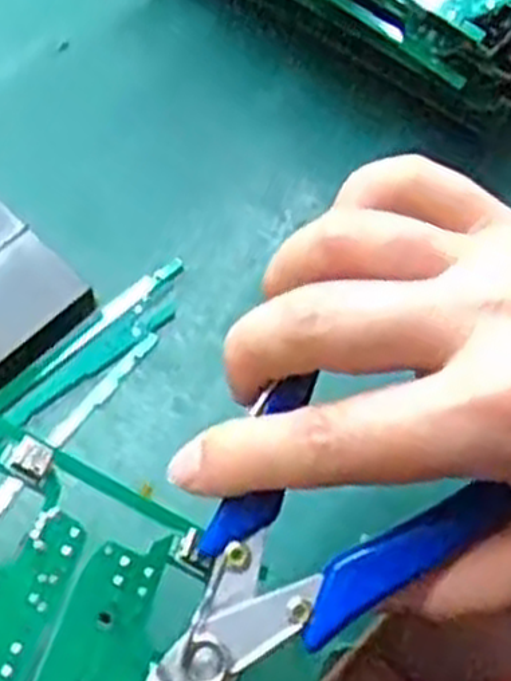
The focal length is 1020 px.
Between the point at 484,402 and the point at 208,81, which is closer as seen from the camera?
the point at 484,402

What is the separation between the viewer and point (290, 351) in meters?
0.231

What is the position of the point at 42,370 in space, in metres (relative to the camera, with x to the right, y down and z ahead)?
(-0.071, 0.009, 0.349)

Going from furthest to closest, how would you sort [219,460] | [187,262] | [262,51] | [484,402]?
[262,51] > [187,262] > [219,460] > [484,402]

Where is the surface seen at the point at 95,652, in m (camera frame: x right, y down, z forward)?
(-0.036, 0.070, 0.244)

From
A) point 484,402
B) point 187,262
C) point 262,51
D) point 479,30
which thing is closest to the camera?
point 484,402

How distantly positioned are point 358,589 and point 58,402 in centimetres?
13.8

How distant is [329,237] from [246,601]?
0.282 feet

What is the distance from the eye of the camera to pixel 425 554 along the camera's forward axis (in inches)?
9.57

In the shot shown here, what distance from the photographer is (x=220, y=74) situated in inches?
15.97

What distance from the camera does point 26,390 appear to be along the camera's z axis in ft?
1.132

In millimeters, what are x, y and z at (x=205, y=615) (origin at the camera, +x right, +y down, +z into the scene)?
(-11, 62, 244)

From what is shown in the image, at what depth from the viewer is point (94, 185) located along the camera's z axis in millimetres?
378

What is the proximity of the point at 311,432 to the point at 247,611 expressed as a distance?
4.7 centimetres

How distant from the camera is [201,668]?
239 millimetres

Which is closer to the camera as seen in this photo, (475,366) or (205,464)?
(475,366)

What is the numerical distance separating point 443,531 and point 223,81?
22.7 cm

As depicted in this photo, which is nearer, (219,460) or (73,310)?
(219,460)

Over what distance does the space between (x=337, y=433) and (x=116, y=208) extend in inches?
7.03

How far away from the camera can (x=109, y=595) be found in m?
0.253

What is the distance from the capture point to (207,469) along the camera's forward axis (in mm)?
243

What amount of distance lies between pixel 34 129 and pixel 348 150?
4.75 inches

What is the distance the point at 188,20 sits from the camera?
1.356ft
